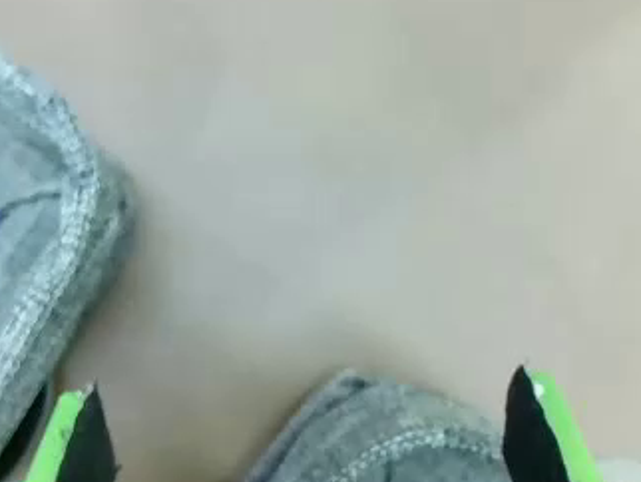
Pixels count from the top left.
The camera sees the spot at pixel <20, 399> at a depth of 17.3 centimetres.
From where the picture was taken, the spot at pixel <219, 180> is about 25.0 centimetres away.
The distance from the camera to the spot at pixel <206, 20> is 25.3 centimetres.
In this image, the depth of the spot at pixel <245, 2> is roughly 25.7 centimetres.
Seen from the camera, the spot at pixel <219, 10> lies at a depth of 25.5 centimetres.
